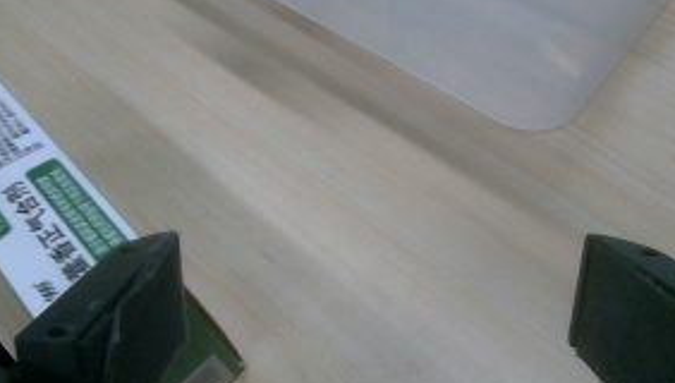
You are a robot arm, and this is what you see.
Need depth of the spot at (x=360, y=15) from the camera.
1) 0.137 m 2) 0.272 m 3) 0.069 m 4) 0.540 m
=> 2
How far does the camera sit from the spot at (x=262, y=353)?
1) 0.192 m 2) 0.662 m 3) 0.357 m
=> 1
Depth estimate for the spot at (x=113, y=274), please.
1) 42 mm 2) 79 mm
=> 2
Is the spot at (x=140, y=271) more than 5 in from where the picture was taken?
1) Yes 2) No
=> 2
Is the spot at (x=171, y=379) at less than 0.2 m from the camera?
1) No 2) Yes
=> 2
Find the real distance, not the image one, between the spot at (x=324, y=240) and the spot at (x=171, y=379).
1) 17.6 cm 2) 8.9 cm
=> 2
